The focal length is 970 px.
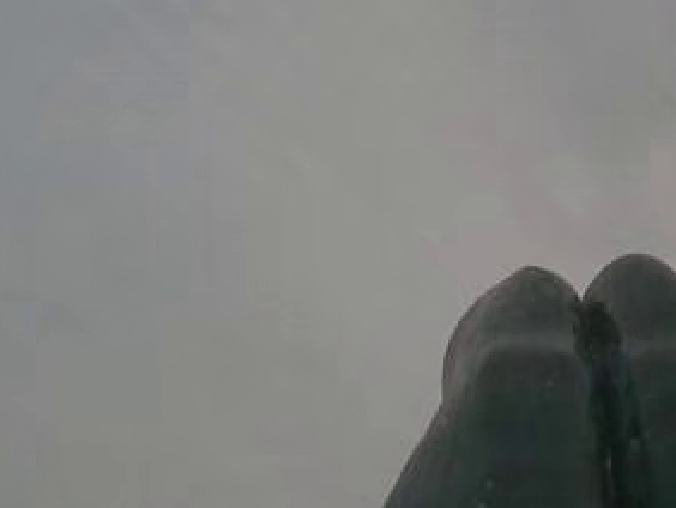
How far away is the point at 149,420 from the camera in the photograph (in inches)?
12.53

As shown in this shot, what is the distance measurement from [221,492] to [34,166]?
5.21 inches

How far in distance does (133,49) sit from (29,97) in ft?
0.107

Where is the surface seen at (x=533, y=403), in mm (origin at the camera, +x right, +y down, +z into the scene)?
(14, 11, 67)

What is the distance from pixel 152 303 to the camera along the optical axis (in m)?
0.281

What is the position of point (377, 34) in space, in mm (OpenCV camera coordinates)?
(9, -46, 207)

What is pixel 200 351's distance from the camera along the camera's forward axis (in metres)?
0.290

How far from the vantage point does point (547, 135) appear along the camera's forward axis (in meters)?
0.211

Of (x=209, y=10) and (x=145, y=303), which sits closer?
(x=209, y=10)

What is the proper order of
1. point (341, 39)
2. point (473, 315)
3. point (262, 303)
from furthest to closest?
point (262, 303) > point (341, 39) > point (473, 315)

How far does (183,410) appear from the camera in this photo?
31.1 cm

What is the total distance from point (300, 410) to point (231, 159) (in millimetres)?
90

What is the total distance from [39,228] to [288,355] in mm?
74

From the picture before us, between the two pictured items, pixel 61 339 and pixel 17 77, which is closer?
pixel 17 77

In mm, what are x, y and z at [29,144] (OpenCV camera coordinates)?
(-75, -27, 254)

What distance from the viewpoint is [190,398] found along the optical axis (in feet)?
1.003

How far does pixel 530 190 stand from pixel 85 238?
12.2cm

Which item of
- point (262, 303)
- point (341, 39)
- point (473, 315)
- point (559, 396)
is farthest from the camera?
point (262, 303)

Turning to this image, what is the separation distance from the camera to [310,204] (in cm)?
24.3

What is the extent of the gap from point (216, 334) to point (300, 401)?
0.033 meters

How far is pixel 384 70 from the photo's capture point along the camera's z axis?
0.212 meters

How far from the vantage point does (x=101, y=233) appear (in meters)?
0.268
